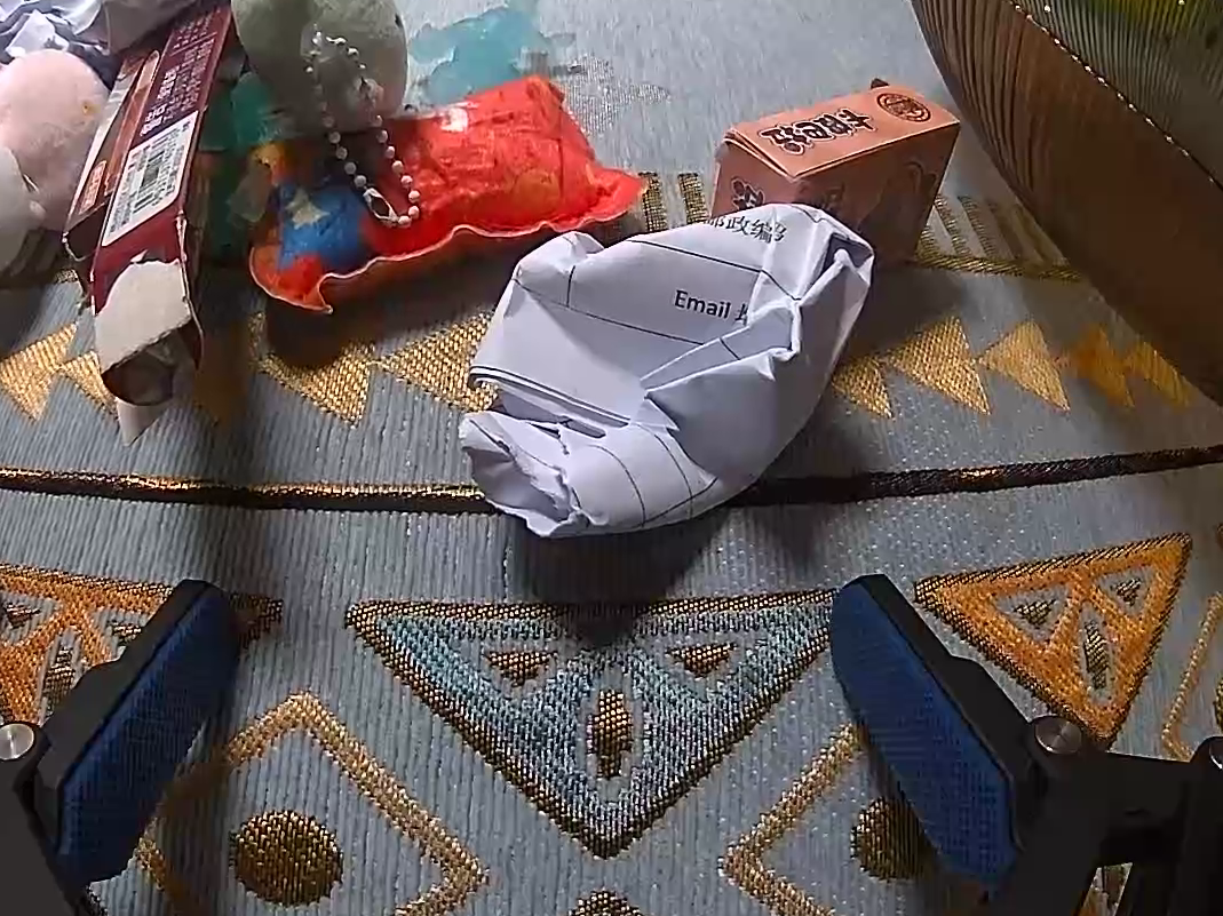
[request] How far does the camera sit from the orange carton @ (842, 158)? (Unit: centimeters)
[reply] 11.3 cm
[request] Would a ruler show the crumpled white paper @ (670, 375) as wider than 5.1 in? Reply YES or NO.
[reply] NO
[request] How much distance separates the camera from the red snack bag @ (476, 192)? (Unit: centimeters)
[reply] 14.0 cm
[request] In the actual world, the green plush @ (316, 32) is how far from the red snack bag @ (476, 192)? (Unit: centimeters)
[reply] 4.6 cm
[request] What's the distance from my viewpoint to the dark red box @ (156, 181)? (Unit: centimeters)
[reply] 9.7 cm
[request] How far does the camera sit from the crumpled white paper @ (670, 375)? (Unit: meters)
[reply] 0.116 m
